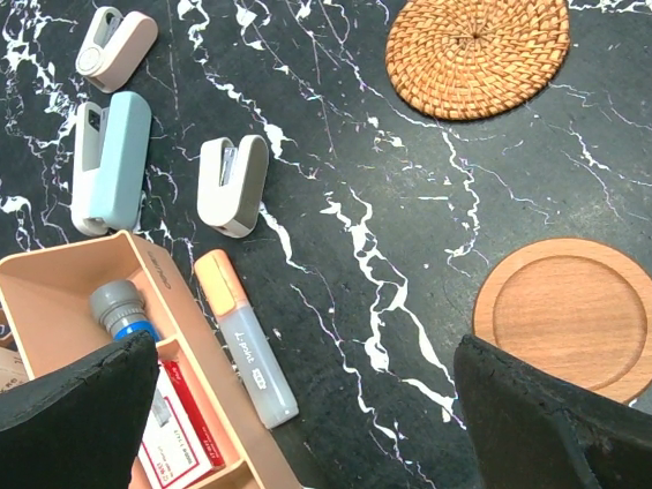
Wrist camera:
* **measured fingertip distance to the smooth orange-brown coaster located at (570, 310):** 17 centimetres.
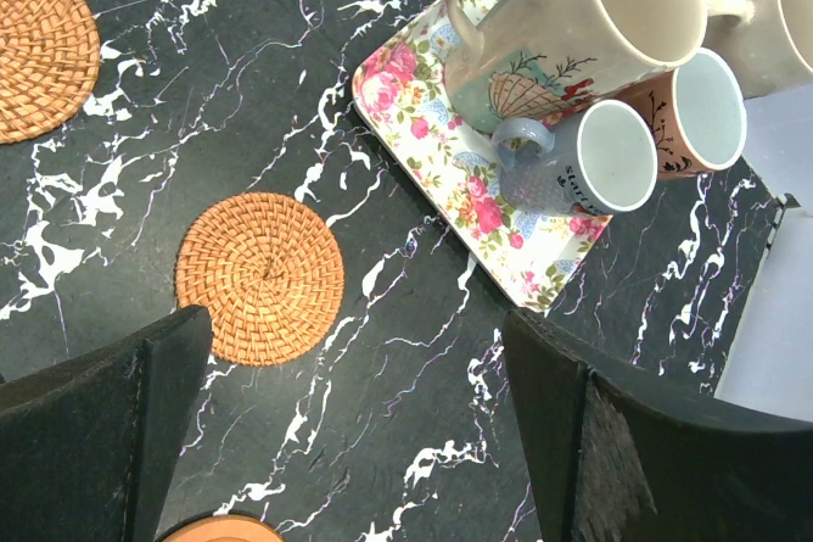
* **measured fingertip distance to the pink floral tray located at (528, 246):** 27 centimetres.
